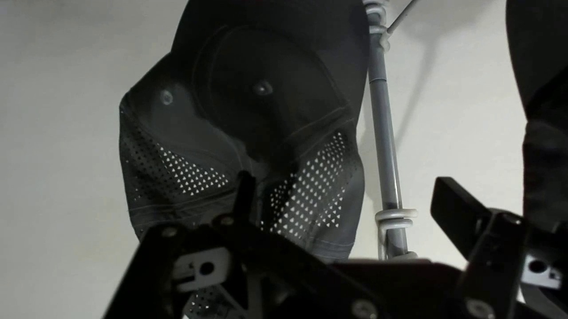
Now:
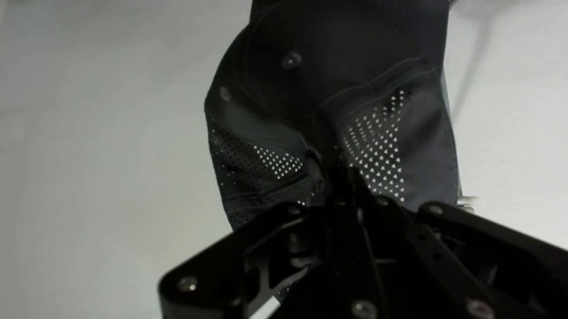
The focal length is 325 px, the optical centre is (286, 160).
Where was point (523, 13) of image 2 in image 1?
[465, 37]
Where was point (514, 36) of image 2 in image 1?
[456, 57]
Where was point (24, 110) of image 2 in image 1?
out of view
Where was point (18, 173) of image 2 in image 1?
out of view
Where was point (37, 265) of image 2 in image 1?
out of view
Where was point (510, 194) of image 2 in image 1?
hidden
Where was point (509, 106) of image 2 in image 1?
[451, 122]
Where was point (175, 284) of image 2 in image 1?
on the gripper
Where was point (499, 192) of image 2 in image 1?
hidden
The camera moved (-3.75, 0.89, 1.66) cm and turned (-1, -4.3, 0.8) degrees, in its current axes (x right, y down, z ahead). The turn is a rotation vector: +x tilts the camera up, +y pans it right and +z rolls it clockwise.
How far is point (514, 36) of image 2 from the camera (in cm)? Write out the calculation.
Same point in image 1: (456, 57)
Lens distortion: small
With the camera's turn undone = (456, 57) rotated by (1, 4.3, -0.8) degrees = (488, 43)
Parallax in x = 488 - 514 = -26 px
Pixels from centre = 488 - 286 = 202 px
Depth = (focal length × move right - pixels from centre × move ahead) / parallax = (325 × (-3.75) - 202 × 1.66) / (-26) = (-1218.75 - 335.32) / (-26) = -1554.07 / (-26) = 59.8 cm
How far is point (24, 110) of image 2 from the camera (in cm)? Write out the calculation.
Same point in image 1: out of view, so can't triangulate
Depth ≈ 94.8 cm
